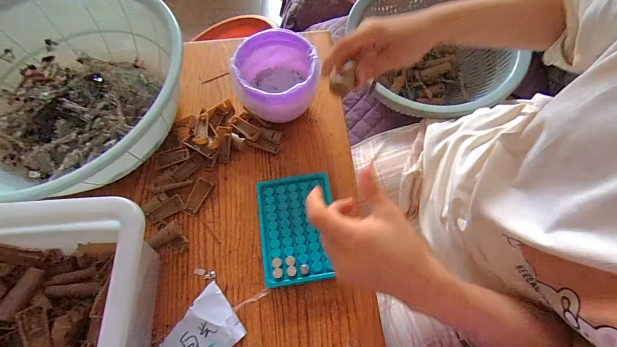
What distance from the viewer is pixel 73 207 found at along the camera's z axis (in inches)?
10.24

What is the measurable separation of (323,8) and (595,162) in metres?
0.676

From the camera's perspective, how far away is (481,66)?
1.638 ft

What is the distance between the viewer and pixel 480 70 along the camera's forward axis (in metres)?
0.503

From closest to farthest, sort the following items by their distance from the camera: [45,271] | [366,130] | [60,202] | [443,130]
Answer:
[60,202], [45,271], [443,130], [366,130]

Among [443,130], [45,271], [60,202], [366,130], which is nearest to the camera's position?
[60,202]

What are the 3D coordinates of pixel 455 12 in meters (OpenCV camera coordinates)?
(0.153, -0.168, 0.299)

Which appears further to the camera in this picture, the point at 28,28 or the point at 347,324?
the point at 28,28

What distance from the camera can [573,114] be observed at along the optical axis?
22.6cm

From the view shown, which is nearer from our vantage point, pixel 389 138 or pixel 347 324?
pixel 347 324

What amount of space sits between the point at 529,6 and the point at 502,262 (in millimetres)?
274

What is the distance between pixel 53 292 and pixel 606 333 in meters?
0.492

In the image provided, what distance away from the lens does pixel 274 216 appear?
14.49 inches

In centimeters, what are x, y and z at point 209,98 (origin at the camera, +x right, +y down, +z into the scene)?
(-16.2, -12.3, 46.8)

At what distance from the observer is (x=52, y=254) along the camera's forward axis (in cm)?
30.9

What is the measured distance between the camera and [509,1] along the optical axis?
0.301 m

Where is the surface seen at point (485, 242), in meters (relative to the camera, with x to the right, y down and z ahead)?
(0.197, 0.077, 0.319)

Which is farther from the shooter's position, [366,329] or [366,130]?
[366,130]

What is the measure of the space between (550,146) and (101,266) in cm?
47.0

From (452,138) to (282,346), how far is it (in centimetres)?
33.8

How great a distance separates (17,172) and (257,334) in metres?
0.378

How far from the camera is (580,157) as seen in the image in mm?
222

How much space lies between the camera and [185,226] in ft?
1.216
